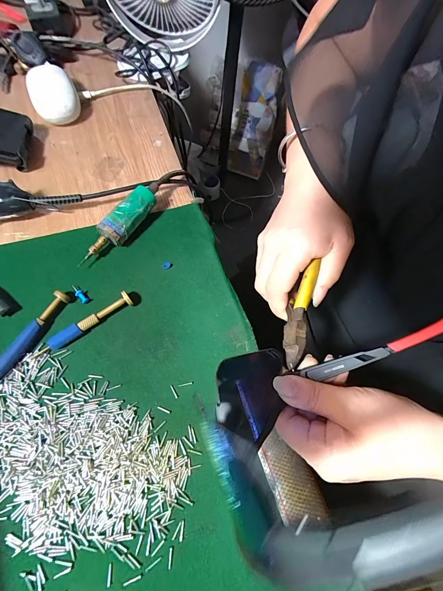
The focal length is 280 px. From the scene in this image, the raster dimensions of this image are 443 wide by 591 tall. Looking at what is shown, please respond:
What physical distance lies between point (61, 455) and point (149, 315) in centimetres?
12.8

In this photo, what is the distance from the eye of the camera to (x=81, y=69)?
42.2 cm

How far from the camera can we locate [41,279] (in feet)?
0.918

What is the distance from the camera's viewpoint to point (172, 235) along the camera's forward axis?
31.0 cm

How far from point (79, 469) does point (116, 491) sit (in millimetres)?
33

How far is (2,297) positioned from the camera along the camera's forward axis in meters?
0.261

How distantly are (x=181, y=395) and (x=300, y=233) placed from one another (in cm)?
16.6

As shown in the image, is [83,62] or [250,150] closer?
[83,62]

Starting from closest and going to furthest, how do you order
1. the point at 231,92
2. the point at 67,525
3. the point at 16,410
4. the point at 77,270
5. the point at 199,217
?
the point at 67,525
the point at 16,410
the point at 77,270
the point at 199,217
the point at 231,92

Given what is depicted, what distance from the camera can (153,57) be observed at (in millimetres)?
420

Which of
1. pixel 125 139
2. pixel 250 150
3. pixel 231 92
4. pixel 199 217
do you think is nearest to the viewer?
pixel 199 217

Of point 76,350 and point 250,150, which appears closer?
point 76,350

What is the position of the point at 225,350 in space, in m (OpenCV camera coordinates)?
(0.003, 0.051, 0.261)

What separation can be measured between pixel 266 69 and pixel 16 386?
1345 mm

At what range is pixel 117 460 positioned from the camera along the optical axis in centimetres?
21.9

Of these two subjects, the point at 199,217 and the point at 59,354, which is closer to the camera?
the point at 59,354

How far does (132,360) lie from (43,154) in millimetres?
286

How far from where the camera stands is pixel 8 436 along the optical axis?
8.75 inches

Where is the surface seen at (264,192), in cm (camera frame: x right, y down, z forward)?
(20.7, -49.9, 137.5)

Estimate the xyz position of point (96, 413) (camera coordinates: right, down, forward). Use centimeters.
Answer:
(-10.3, 9.7, 23.3)

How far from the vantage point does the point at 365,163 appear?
0.215 metres

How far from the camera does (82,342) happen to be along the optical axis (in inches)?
10.11

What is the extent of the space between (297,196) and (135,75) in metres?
0.356
